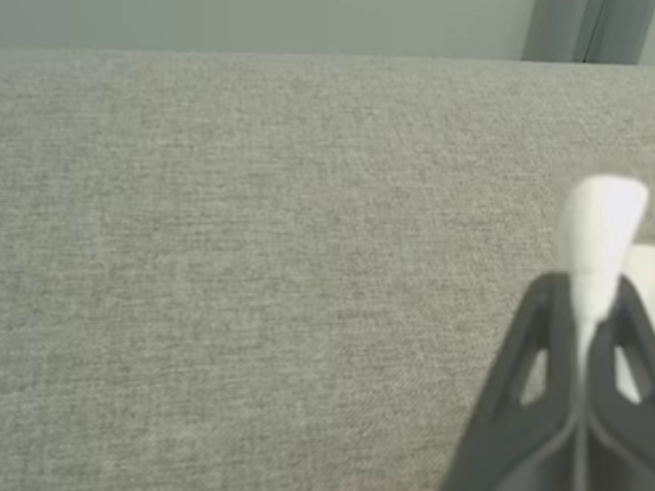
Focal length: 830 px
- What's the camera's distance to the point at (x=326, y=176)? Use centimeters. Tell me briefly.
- Somewhere near 22.2 cm.
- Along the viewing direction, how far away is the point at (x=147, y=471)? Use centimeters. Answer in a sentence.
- The depth is 16.4 cm.
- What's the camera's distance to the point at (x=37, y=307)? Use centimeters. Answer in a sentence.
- The depth is 19.0 cm.
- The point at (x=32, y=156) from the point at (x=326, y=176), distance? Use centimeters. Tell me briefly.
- 7.0 cm
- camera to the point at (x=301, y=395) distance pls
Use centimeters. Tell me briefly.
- 17.4 cm from the camera.
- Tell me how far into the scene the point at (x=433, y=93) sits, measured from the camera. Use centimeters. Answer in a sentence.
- The point at (x=433, y=93) sits about 25.2 cm away.
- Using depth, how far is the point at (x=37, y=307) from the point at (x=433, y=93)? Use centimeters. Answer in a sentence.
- I get 12.4 cm.
